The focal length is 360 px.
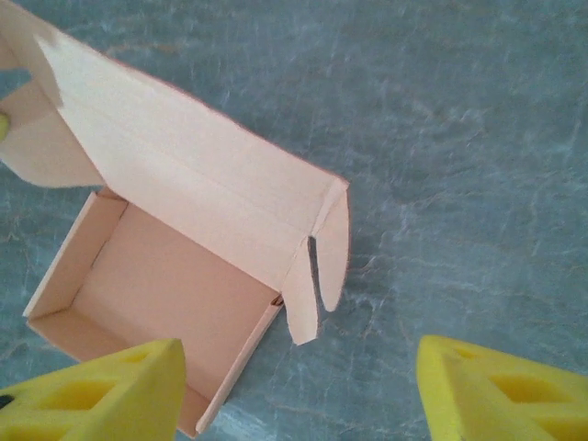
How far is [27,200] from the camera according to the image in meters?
0.320

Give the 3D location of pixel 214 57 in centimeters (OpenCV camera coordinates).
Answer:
(-7.1, -13.6, 30.4)

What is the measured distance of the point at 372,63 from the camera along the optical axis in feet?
0.922

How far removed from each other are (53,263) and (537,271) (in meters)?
0.336

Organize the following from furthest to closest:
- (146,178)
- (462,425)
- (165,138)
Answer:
(146,178) → (165,138) → (462,425)

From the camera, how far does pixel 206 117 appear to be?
115 millimetres

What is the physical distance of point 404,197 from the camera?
0.267 meters

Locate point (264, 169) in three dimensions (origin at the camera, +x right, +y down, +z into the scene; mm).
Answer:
(-11, -16, 121)

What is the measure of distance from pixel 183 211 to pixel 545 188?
0.804 ft

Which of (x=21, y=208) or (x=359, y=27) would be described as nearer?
(x=359, y=27)

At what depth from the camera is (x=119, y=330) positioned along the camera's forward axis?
285 millimetres

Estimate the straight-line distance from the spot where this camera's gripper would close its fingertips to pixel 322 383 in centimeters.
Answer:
19.2

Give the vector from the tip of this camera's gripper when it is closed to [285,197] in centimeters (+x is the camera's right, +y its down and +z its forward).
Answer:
(-0.5, -4.2, 3.4)

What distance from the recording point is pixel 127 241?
290mm

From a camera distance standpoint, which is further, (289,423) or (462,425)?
(289,423)

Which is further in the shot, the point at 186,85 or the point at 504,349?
the point at 186,85

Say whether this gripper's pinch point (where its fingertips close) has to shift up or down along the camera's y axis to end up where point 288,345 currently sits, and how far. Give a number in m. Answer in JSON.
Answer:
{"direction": "down", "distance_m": 0.062}

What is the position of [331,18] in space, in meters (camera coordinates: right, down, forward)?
(0.027, -0.162, 0.290)

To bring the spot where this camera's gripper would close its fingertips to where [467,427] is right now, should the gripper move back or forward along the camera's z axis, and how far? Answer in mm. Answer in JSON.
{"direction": "back", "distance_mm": 25}

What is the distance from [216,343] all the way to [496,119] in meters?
0.269

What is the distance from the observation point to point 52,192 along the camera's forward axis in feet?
1.039

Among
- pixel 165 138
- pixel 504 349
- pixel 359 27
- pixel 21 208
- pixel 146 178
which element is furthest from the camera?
pixel 21 208

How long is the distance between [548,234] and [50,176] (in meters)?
0.326

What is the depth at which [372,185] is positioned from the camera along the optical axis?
27.2 cm

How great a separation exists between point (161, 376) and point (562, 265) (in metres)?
0.270

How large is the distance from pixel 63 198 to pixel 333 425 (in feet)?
0.959

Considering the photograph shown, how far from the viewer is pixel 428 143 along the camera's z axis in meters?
0.268
